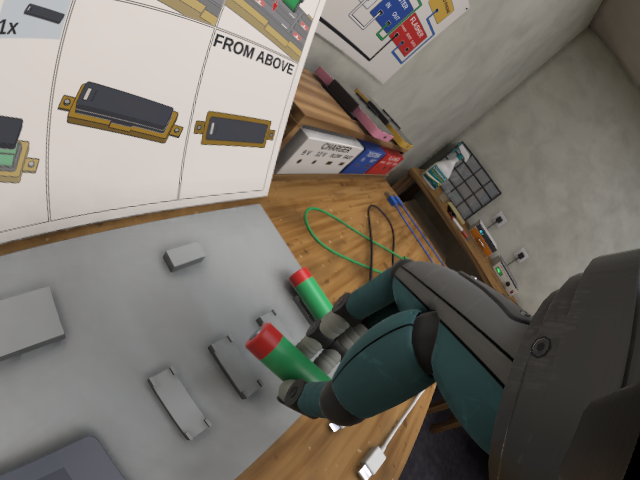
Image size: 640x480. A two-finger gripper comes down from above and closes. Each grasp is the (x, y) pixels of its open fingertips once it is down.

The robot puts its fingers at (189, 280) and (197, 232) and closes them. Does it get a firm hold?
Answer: No

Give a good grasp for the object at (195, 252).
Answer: [[171, 237], [196, 280]]

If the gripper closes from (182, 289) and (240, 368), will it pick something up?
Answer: No

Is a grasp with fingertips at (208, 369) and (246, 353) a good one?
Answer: Yes

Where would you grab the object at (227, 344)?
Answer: [[210, 382], [253, 354]]

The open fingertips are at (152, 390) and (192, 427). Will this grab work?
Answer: No

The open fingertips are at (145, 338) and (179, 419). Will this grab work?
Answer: No

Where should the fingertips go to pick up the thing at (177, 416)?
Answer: [[134, 340], [225, 460]]

